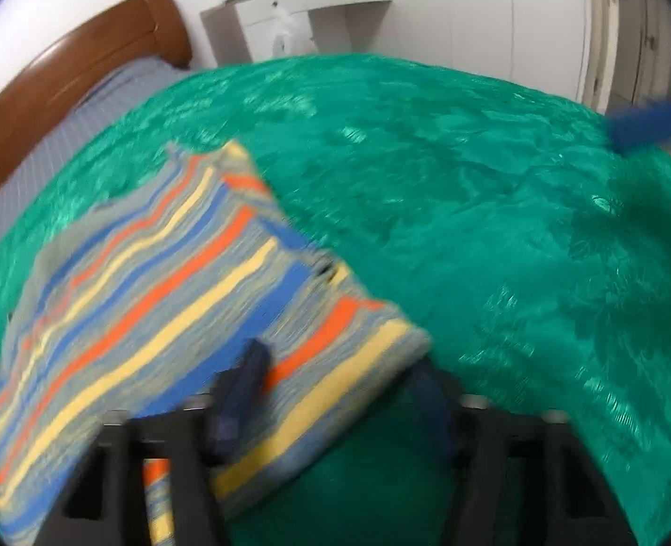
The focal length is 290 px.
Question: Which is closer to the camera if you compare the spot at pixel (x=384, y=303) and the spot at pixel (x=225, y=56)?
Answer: spot at pixel (x=384, y=303)

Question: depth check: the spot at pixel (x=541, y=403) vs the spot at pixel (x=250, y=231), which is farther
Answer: spot at pixel (x=250, y=231)

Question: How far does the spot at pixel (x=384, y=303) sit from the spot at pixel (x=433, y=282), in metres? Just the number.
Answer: 0.028

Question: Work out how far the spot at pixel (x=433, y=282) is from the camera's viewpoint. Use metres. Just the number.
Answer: 0.134

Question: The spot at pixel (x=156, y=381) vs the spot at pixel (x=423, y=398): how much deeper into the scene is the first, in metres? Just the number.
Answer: 0.028

